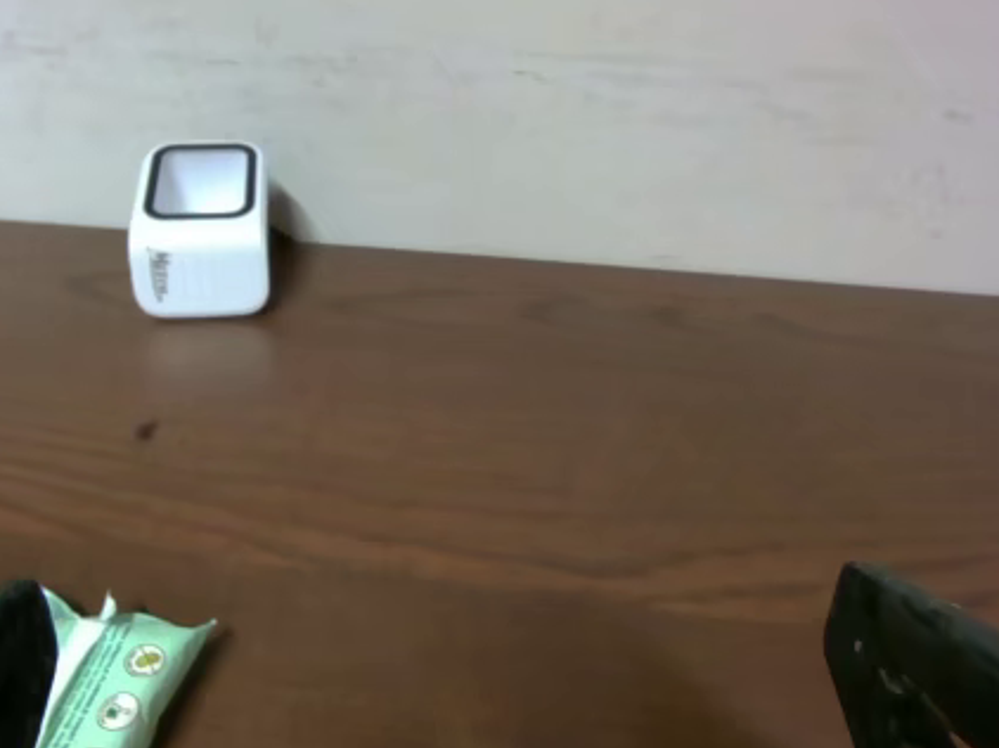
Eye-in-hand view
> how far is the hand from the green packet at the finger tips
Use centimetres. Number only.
19.4
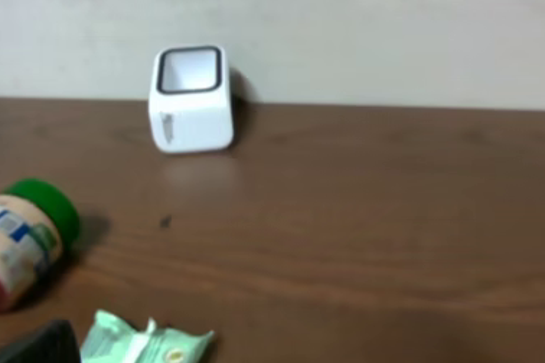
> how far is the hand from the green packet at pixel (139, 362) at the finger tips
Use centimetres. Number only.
20.8
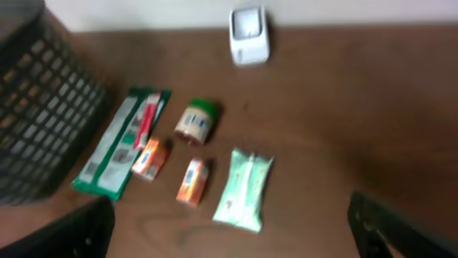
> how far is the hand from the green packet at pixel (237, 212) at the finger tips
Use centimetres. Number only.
33.0
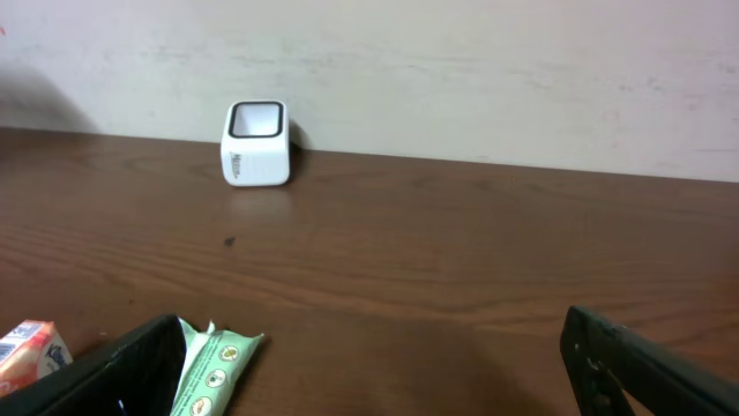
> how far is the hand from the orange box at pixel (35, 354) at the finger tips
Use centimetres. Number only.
24.5
